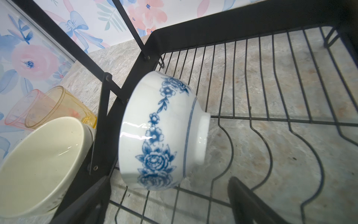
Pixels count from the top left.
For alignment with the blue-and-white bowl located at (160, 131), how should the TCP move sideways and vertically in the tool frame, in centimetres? 0.5 centimetres left / 3.8 centimetres up
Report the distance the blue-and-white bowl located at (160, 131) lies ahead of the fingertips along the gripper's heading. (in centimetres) 0.9 centimetres
